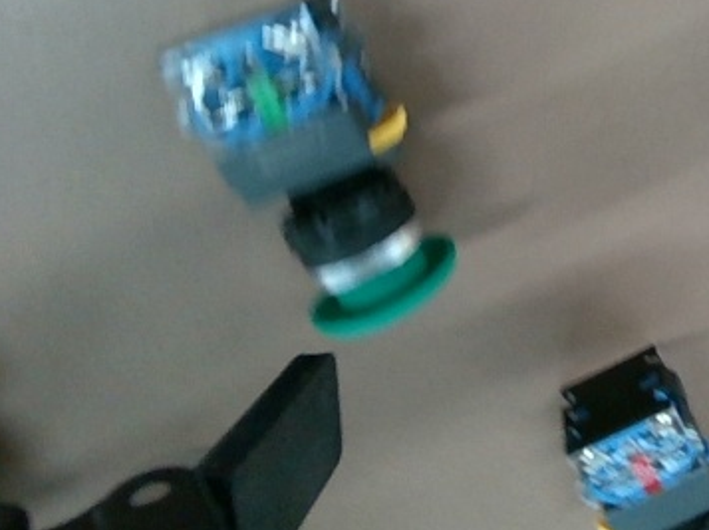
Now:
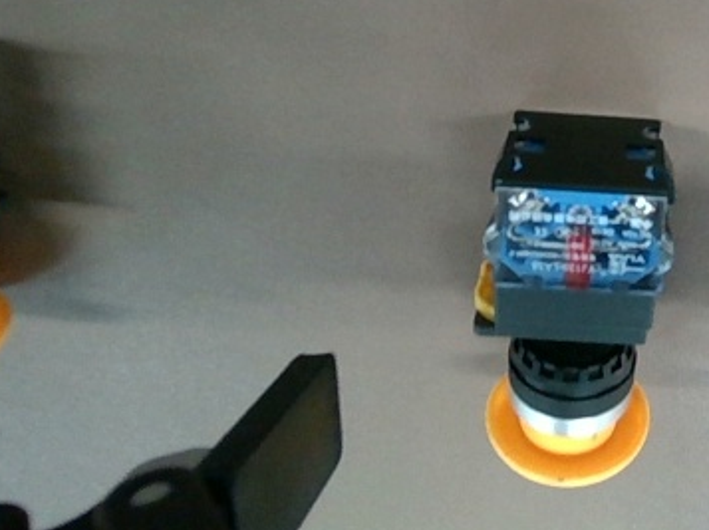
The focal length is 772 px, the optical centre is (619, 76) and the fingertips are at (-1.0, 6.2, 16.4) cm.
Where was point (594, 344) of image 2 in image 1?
[689, 519]
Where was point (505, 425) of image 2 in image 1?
out of view
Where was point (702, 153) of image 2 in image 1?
[692, 349]
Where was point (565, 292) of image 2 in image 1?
[650, 499]
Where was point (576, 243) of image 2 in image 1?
[636, 465]
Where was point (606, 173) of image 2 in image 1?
[630, 409]
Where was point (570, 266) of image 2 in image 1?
[643, 481]
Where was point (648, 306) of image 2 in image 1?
[706, 478]
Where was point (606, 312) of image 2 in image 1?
[684, 496]
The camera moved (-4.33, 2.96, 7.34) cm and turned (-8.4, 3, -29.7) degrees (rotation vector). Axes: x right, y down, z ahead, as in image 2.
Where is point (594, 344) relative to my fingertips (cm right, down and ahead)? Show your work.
In image 1: (689, 519)
Lens distortion: small
Without the rotation = (689, 519) rotated by (8.4, -3, 29.7) degrees = (460, 354)
Disparity in x = 460 − 594 = -134 px
Pixels from centre = 460 − 619 = -159 px
Depth = (focal length × move right − pixels from centre × move ahead) / disparity = (772 × (-4.33) − (-159) × 7.34) / (-134) = (-3342.76 − (-1167.06)) / (-134) = -2175.7 / (-134) = 16.2 cm
Right of the camera = (x − centre x) × depth / focal length = (594 − 619) × 16.2 / 772 = -0.5 cm
Down from the camera = (y − centre y) × depth / focal length = (344 − 76) × 16.2 / 772 = 5.6 cm
From the fingertips = (right, down, depth) − fingertips = (-0.5, 5.6, 16.2) − (-1.0, 6.2, 16.4) = (0.5, -0.6, -0.2) cm
Is that point where the fingertips would close? yes
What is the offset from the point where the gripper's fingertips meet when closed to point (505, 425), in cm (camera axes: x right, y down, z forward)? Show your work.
In image 1: out of view, so can't triangulate
Estimated depth ≈ 17.7 cm
Right of the camera = (x − centre x) × depth / focal length = (505 − 619) × 17.7 / 772 = -2.6 cm
Down from the camera = (y − centre y) × depth / focal length = (425 − 76) × 17.7 / 772 = 8.0 cm
From the fingertips = (right, down, depth) − fingertips = (-2.6, 8.0, 17.7) − (-1.0, 6.2, 16.4) = (-1.6, 1.8, 1.3) cm
Is that point where the fingertips would close? no
